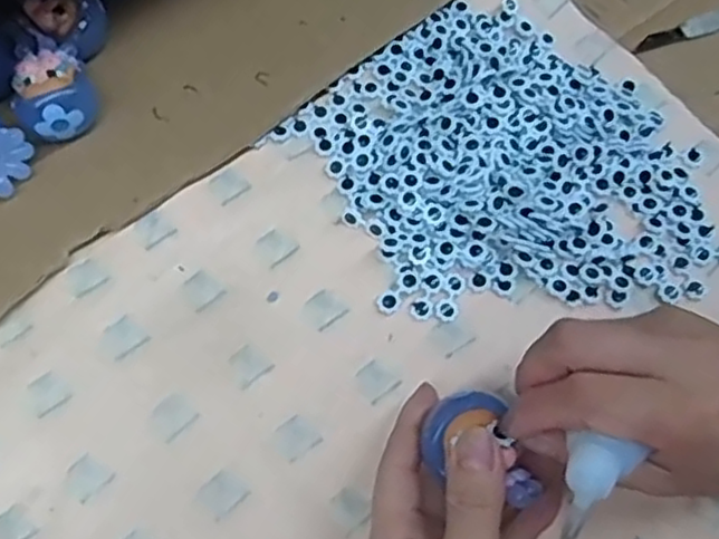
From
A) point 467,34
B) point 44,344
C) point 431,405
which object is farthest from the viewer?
point 467,34

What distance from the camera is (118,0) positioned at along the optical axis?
44.3 centimetres

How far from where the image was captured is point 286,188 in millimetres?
411

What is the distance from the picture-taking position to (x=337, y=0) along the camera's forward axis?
448mm

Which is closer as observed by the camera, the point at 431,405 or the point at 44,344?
the point at 431,405

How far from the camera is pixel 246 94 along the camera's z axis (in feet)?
1.376

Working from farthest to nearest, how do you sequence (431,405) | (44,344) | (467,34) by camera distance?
1. (467,34)
2. (44,344)
3. (431,405)

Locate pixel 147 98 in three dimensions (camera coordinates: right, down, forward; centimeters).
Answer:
(-11.7, -9.4, 41.7)

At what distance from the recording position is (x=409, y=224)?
39.1 centimetres

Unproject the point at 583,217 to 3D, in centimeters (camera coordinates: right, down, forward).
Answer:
(11.5, -2.7, 39.4)

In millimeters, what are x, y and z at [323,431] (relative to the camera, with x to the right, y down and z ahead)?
(-17, 76, 356)

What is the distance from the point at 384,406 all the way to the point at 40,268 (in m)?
0.186

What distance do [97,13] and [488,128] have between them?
222mm

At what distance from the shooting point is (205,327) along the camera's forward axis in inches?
14.90

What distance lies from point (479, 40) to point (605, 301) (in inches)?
6.68

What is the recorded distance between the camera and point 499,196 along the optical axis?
1.268ft

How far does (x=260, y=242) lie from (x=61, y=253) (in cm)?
10.1

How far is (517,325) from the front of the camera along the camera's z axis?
380 mm

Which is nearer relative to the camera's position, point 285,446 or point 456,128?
point 285,446

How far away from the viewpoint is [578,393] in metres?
0.270

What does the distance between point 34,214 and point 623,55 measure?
338mm

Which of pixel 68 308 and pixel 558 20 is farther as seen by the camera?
pixel 558 20

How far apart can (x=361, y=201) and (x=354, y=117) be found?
5.3 cm
